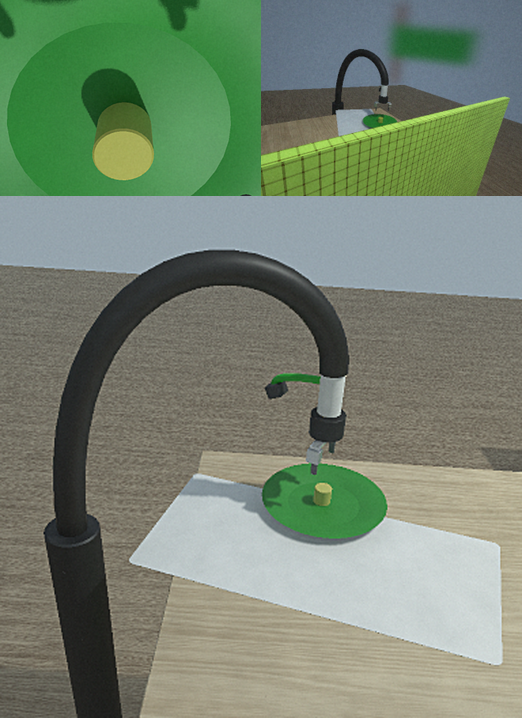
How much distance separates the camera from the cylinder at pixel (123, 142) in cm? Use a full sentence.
In this image, the depth of the cylinder at pixel (123, 142) is roughly 18.1 cm.
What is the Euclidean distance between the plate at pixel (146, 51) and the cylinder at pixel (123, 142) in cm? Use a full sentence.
Measured in 3D, the distance from the plate at pixel (146, 51) to the cylinder at pixel (123, 142) is 5.0 cm.
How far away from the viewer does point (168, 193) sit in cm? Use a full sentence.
The camera is separated from point (168, 193) by 23.5 cm.
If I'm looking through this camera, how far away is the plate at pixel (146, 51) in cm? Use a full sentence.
The camera is separated from the plate at pixel (146, 51) by 19.4 cm.
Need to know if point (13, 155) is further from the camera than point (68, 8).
yes
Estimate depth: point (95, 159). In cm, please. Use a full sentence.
From where the picture was taken, point (95, 159) is about 18.6 cm away.
